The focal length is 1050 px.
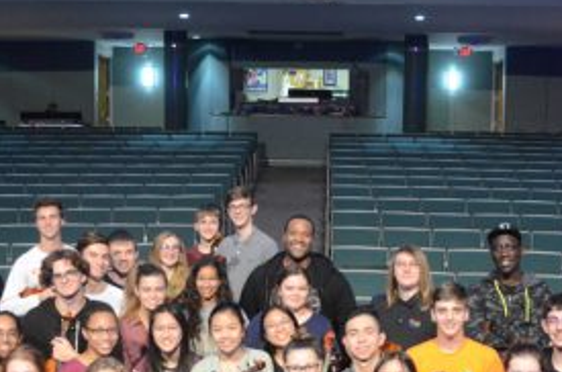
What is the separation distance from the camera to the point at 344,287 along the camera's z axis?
5438 mm

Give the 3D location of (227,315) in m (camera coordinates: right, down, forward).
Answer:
(-0.21, 0.51, 4.07)

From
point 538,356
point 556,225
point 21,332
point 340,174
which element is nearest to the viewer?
point 538,356

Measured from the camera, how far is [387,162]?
12722mm

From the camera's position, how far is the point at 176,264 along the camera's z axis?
209 inches

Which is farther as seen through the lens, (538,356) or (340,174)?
(340,174)

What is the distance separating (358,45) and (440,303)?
15550mm

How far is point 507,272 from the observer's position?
199 inches

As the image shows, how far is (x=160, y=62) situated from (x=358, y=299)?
535 inches

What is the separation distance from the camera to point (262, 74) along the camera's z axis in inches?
764

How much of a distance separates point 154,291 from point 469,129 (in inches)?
626

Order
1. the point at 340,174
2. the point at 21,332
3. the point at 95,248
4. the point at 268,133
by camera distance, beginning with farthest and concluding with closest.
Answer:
the point at 268,133
the point at 340,174
the point at 95,248
the point at 21,332

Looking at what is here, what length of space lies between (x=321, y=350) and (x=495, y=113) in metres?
16.1

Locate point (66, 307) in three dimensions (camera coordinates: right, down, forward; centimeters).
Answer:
(-99, 56, 487)

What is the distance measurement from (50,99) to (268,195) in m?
8.07

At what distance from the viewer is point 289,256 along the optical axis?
5.47 m

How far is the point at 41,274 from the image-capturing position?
5.40m

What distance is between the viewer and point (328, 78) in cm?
1934

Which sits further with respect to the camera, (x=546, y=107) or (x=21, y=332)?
(x=546, y=107)

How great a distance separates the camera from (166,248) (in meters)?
5.26

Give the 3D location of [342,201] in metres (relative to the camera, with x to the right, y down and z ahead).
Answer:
(0.61, 0.16, 10.44)

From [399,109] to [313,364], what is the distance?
16083 mm

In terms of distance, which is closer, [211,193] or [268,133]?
[211,193]
